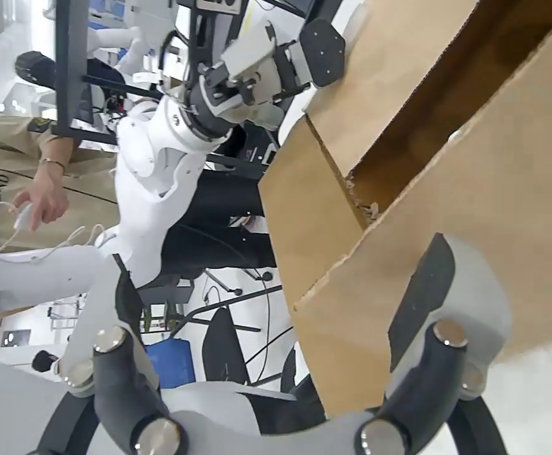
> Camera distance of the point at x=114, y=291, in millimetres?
approx. 95mm
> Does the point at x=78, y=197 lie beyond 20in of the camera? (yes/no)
yes
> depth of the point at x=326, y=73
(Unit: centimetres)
approx. 28.6cm
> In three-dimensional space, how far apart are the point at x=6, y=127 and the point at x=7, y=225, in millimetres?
approx. 241mm
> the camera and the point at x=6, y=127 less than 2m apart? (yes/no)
yes
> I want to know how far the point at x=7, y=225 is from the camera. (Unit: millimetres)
approx. 699mm
